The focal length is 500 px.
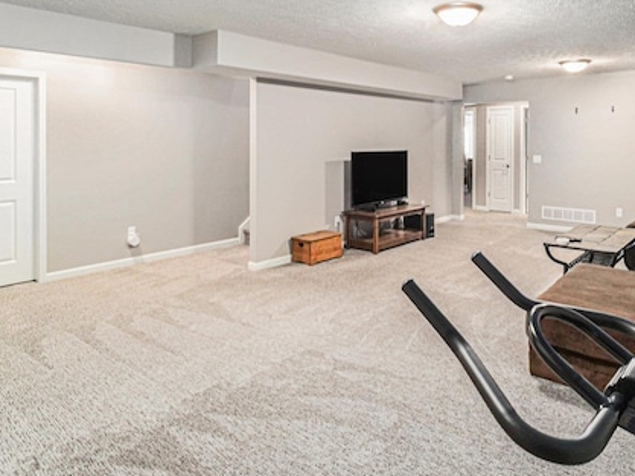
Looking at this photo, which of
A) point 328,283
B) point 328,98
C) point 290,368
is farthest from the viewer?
point 328,98

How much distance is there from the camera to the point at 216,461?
7.61 feet

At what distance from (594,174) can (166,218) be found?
6.01 meters

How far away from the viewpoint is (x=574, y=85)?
7045 millimetres

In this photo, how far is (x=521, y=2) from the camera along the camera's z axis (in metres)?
3.46

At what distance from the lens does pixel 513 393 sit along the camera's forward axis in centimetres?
273

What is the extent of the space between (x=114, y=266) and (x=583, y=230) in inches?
203

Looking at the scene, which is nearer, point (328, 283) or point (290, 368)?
point (290, 368)

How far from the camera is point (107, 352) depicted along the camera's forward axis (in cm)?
359

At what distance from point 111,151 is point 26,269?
56.8 inches

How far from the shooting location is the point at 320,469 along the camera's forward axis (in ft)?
7.27

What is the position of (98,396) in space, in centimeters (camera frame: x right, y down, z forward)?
(-117, 85, 298)

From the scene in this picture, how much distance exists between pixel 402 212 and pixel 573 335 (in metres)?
4.27

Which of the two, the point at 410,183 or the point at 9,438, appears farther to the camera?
the point at 410,183

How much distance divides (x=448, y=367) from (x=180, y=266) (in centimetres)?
370

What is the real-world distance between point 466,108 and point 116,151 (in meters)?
6.82

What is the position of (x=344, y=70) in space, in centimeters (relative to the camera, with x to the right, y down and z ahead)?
(34, -200, 586)

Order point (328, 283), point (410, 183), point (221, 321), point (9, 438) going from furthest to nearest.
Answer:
point (410, 183), point (328, 283), point (221, 321), point (9, 438)

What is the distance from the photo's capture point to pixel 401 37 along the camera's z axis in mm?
4694

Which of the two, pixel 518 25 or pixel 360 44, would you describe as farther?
pixel 360 44

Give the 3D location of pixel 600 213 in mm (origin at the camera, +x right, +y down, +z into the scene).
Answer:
(4223, -357, 7054)

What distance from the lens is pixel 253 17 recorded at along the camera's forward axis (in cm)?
415

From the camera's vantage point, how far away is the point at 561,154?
7347 millimetres
